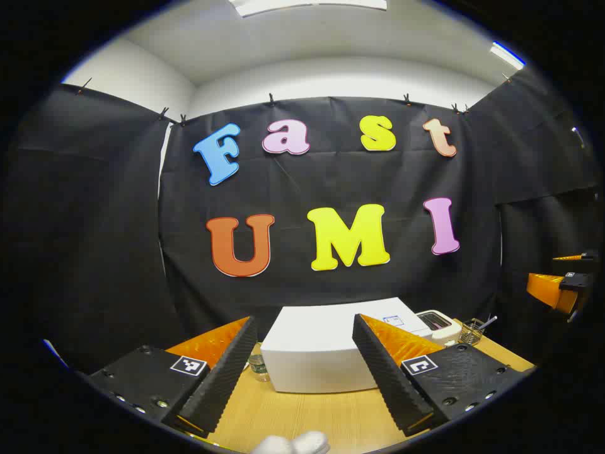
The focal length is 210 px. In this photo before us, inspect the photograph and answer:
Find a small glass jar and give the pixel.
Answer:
[258,366]

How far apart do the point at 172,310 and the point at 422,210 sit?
126.3 centimetres

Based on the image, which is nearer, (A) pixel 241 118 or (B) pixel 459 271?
(B) pixel 459 271

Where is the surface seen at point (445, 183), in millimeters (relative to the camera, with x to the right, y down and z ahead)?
(691, -242, 775)

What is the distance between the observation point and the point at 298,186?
33.24 inches

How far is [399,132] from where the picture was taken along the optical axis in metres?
0.85

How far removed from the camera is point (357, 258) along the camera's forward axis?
818mm

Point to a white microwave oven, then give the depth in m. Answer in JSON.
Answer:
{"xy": [323, 349], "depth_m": 0.339}

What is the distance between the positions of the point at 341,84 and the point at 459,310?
157.0cm

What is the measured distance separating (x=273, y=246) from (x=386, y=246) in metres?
0.49

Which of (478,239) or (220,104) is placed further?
(220,104)

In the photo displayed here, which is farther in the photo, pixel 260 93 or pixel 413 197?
pixel 260 93

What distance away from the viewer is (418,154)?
0.82 m

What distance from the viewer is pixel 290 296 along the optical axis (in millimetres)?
792

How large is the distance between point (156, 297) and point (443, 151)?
5.187ft

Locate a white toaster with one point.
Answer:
(438,323)

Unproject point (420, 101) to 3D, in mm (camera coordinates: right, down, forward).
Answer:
(722, -899, 858)

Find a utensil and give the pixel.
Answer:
(474, 329)

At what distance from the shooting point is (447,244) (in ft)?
2.48

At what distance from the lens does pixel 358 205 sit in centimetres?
83.6

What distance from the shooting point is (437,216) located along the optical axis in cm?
77.7

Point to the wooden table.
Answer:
(311, 415)
